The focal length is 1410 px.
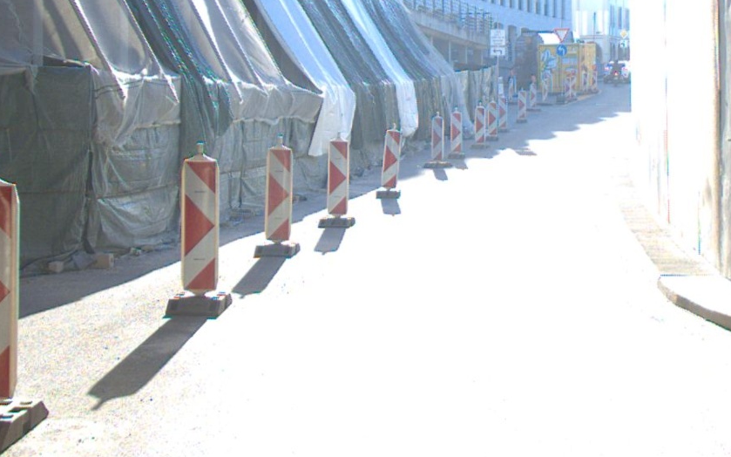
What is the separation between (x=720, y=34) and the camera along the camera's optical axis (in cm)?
1340

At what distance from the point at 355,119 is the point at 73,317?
2003 centimetres

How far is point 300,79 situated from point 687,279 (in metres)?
15.7

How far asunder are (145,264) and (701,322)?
6.54 metres

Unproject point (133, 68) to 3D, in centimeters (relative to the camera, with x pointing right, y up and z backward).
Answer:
(-270, 179, -1654)

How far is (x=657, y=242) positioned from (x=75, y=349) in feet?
29.5

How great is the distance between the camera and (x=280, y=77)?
80.6 ft

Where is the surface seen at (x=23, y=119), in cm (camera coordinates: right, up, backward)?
(-337, 103, -1409)

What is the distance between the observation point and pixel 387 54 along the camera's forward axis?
39724 millimetres

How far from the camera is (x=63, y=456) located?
6.68 m

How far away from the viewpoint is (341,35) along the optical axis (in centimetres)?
3396

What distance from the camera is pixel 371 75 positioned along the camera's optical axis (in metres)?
34.1

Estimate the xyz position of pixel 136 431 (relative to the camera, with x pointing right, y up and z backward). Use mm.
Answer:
(-1139, -958, -7211)

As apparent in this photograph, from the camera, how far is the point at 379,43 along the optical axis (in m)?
39.8

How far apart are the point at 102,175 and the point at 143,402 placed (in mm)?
7615

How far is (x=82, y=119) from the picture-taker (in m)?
14.6

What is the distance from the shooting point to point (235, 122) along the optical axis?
2087 centimetres

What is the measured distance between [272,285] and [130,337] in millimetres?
3266
